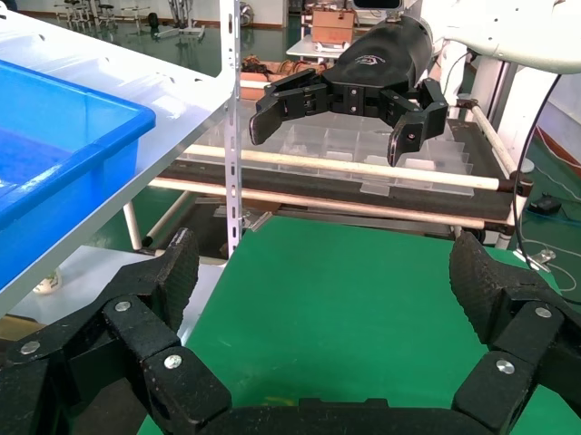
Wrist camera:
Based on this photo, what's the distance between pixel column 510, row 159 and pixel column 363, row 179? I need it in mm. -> approx. 398 mm
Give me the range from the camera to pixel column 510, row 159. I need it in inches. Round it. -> approx. 40 in
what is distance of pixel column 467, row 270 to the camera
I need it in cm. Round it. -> approx. 14 cm
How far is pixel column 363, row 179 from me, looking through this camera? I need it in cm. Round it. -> approx. 103 cm
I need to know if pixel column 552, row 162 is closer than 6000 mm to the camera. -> yes
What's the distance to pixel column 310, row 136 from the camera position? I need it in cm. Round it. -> approx. 120 cm
